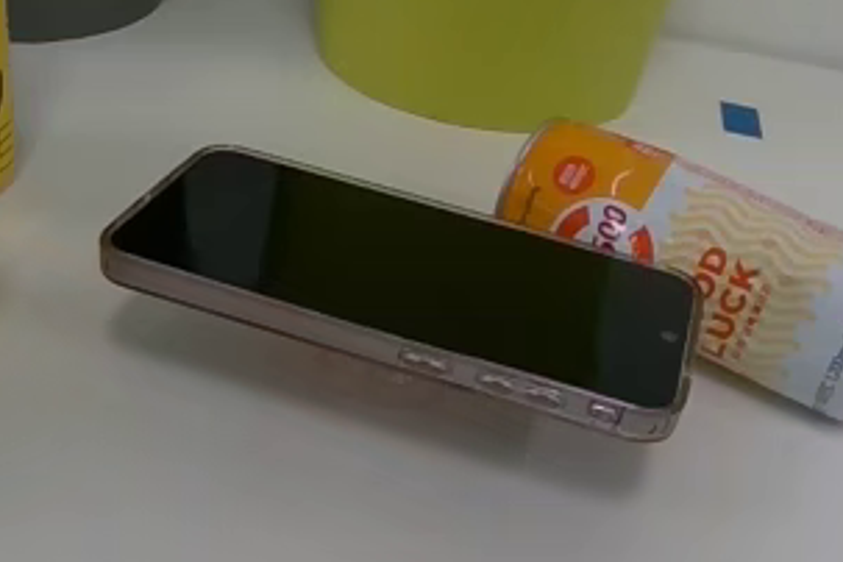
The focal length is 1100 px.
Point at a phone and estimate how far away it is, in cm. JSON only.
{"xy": [530, 318], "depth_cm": 29.5}
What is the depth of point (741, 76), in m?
0.578
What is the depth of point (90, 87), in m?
0.459
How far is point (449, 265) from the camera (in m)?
0.312
